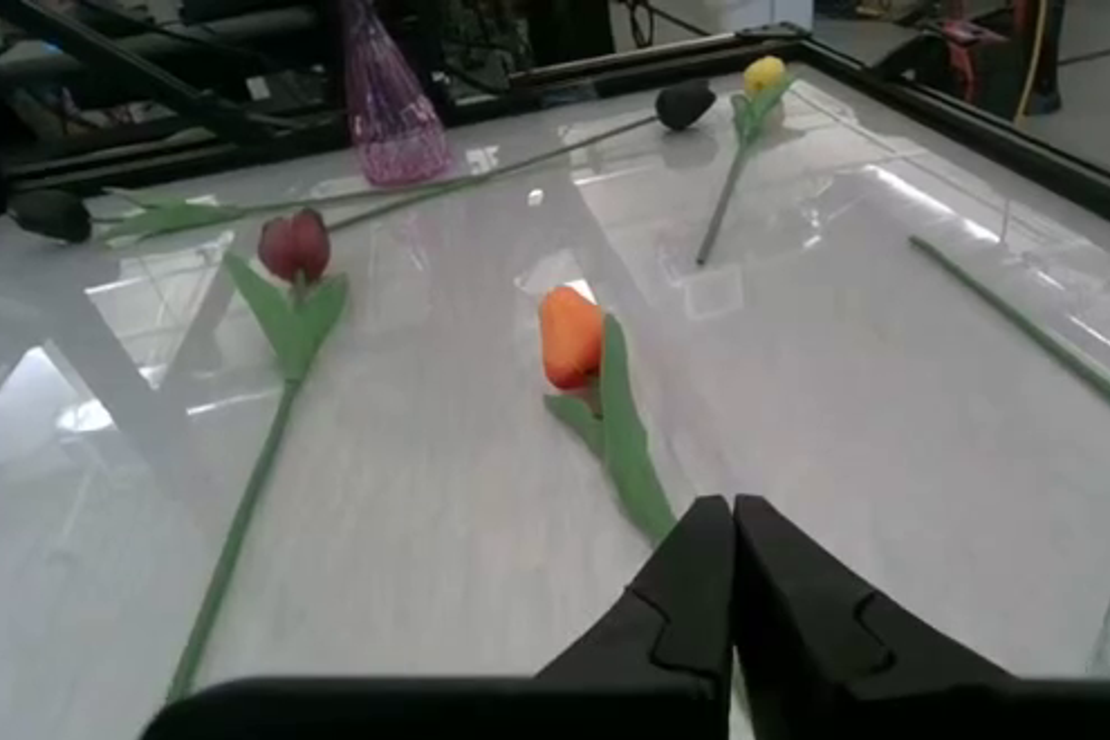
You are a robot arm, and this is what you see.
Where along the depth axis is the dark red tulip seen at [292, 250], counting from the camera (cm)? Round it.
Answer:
About 43 cm
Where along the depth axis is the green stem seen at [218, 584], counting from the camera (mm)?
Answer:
About 252 mm
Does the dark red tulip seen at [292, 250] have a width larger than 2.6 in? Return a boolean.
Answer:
False
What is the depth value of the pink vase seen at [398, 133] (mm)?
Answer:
About 555 mm
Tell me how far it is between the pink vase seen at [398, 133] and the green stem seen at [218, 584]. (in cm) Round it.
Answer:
About 41 cm
